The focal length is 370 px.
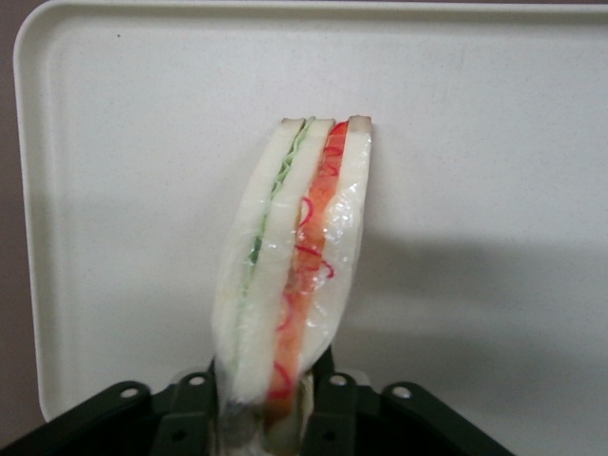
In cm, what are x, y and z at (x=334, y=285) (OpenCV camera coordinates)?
(1.0, 1.8, 12.7)

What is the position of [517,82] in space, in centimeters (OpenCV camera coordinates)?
(10.1, -7.2, 17.5)

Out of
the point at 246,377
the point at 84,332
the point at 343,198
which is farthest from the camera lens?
the point at 84,332

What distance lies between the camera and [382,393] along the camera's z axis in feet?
0.362

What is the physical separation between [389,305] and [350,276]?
8.3 centimetres

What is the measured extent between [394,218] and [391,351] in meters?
0.075

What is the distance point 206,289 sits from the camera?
0.705 ft

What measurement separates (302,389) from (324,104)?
0.136m

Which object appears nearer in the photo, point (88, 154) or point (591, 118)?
point (591, 118)

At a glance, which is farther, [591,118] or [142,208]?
[142,208]

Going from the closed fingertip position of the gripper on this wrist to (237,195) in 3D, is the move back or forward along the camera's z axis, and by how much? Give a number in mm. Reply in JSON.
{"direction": "forward", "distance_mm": 39}

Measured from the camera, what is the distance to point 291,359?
0.389ft

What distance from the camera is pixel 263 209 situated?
0.453 feet

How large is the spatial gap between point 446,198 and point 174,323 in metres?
0.171

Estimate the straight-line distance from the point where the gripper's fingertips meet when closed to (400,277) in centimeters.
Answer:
7.7

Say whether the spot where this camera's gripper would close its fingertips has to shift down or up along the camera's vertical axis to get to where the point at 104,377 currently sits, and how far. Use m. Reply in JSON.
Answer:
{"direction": "down", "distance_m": 0.041}

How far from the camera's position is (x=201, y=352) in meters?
0.222

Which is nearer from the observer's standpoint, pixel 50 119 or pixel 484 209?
pixel 484 209

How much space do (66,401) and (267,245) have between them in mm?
210

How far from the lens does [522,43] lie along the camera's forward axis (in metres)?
0.172

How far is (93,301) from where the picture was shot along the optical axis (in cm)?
22.7

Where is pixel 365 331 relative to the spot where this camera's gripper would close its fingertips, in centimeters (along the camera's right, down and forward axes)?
(4.5, 0.2, 4.2)

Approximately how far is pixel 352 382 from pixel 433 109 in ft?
0.444

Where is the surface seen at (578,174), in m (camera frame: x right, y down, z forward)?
(0.132, -0.029, 0.178)

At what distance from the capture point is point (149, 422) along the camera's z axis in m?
0.105

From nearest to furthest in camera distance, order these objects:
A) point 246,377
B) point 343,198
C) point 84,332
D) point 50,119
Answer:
point 246,377 → point 343,198 → point 50,119 → point 84,332

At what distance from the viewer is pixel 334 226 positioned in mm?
132
